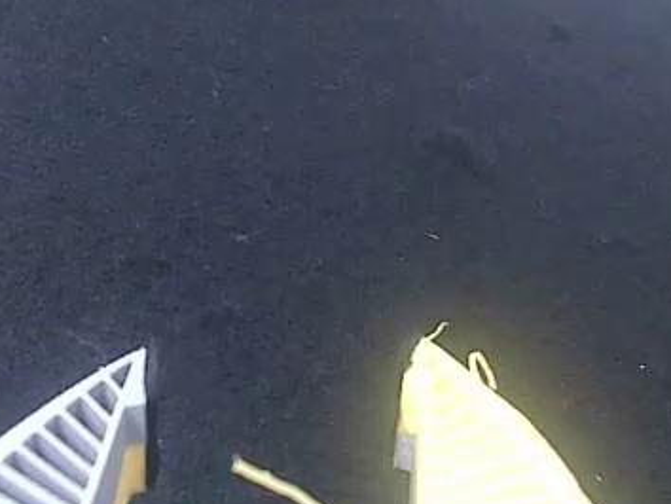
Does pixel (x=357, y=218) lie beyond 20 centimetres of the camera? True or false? True
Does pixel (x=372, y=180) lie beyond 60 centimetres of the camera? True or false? False
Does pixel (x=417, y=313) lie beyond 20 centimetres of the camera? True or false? True
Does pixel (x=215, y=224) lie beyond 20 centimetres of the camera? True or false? True
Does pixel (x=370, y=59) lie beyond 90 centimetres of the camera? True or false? False
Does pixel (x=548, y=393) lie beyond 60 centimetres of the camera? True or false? False
